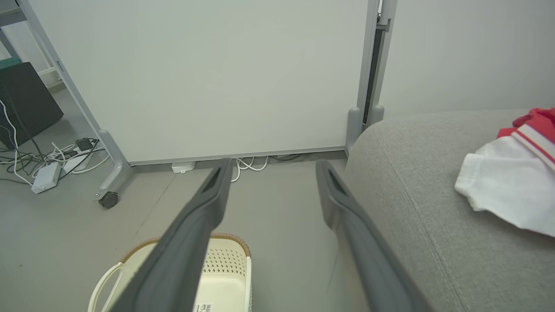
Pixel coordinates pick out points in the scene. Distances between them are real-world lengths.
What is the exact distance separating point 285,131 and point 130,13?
586 millimetres

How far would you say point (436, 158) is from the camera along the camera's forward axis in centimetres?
31.2

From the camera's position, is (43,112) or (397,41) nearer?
(397,41)

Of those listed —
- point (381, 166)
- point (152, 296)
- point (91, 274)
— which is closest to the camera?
point (152, 296)

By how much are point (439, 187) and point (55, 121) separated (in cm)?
251.3

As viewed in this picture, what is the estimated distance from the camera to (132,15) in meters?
0.576

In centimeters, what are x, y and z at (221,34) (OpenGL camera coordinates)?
(-15.7, 35.0, -60.5)

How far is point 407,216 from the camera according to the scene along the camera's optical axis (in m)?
0.273

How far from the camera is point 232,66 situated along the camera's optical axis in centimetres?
65.7

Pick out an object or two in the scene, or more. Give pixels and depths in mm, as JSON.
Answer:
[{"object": "clothing", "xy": [507, 186], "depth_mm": 212}]

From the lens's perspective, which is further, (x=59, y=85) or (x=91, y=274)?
(x=59, y=85)

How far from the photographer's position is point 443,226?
9.29 inches

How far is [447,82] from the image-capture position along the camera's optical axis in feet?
2.180

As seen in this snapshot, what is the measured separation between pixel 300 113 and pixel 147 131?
0.589m

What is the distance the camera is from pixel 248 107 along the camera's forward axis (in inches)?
29.17

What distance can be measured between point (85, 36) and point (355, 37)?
2.649 feet

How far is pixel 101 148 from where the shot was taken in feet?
3.831

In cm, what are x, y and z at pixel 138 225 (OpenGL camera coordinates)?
(-47.4, -24.5, -72.0)
